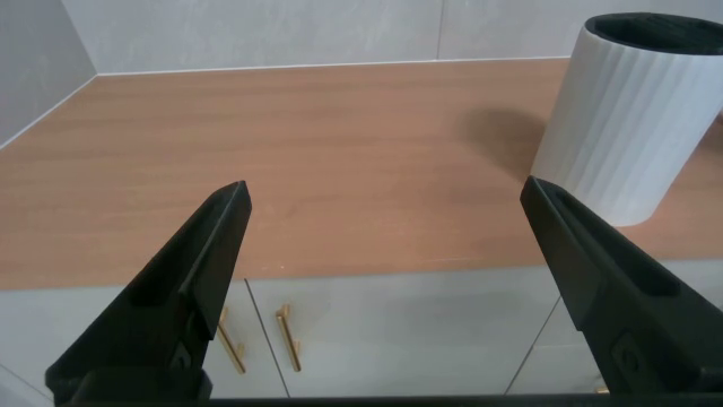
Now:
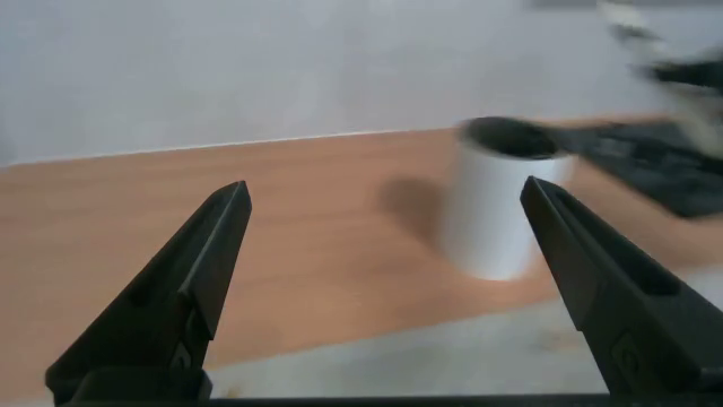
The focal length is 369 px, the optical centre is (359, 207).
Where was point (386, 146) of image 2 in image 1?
[474, 75]
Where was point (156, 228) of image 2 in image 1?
[221, 140]
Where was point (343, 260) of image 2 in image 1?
[416, 186]
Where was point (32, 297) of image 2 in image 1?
[102, 193]
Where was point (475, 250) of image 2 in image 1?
[582, 184]
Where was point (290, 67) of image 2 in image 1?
out of view
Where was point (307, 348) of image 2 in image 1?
[367, 272]
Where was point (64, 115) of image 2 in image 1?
[144, 27]
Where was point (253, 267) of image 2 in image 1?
[315, 184]
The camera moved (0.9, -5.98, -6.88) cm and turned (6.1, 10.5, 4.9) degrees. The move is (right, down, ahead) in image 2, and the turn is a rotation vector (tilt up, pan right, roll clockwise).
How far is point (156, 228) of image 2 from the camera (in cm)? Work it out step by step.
In image 1: (221, 140)
Lens distortion: small
With the camera's turn undone = (221, 140) rotated by (-6.1, -10.5, -4.9) degrees = (136, 192)
Disparity in y = 192 - 228 = -36 px
Pixels from centre = 192 - 207 = -15 px
Depth = (focal length × move down - pixels from centre × move ahead) / disparity = (369 × (-5.98) - (-15) × (-6.88)) / (-36) = (-2206.62 - 103.2) / (-36) = -2309.82 / (-36) = 64.2 cm
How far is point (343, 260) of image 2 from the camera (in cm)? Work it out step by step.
In image 1: (416, 186)
Lens distortion: small
With the camera's turn undone = (416, 186) rotated by (-6.1, -10.5, -4.9) degrees = (348, 224)
Disparity in y = 224 - 260 = -36 px
Pixels from centre = 224 - 207 = 17 px
Depth = (focal length × move down - pixels from centre × move ahead) / disparity = (369 × (-5.98) - 17 × (-6.88)) / (-36) = (-2206.62 - (-116.96)) / (-36) = -2089.66 / (-36) = 58.0 cm
